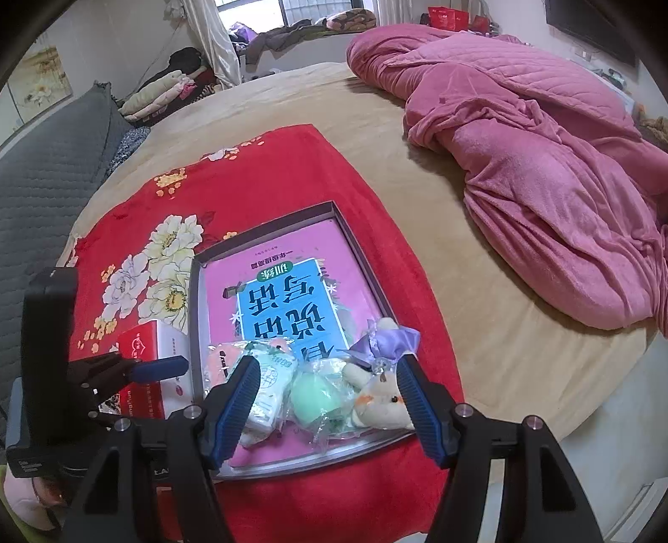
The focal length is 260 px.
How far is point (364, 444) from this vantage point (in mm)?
196

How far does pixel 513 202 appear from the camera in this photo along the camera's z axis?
26.2cm

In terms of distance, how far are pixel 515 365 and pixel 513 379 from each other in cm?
1.7

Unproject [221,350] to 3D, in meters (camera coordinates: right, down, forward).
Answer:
(-0.121, 0.084, 0.250)

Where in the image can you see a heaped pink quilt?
(544, 165)

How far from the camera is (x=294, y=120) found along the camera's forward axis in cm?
66.4

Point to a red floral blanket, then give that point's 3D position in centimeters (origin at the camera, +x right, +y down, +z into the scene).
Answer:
[270,186], at (-11.9, -16.1, 45.9)

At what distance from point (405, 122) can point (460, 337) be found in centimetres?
47.3

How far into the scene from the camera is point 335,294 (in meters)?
0.303

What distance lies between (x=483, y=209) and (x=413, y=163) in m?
0.201

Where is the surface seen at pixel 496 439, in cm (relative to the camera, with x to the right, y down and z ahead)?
(5.5, 5.5, 6.0)

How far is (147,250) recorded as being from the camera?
0.427 meters

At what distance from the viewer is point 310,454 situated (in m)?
0.203

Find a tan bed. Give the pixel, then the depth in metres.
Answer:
(480, 292), 0.282 metres

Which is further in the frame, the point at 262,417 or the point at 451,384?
the point at 451,384

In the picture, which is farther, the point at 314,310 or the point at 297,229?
the point at 297,229

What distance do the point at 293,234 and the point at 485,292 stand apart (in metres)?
0.270

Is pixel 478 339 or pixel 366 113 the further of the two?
pixel 366 113

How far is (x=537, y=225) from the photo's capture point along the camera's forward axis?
0.241 m

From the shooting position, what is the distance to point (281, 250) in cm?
35.6
